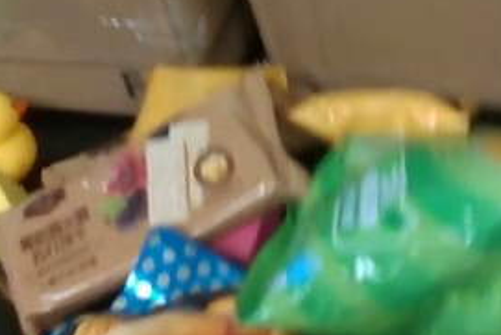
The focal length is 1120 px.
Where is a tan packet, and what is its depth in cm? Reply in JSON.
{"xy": [202, 174], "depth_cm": 46.8}
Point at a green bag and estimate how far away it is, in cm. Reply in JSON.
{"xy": [420, 252], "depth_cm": 39.3}
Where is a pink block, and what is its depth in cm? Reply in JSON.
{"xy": [239, 243], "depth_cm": 45.9}
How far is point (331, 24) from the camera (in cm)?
54.1
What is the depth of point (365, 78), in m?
0.56
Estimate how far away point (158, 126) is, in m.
0.49
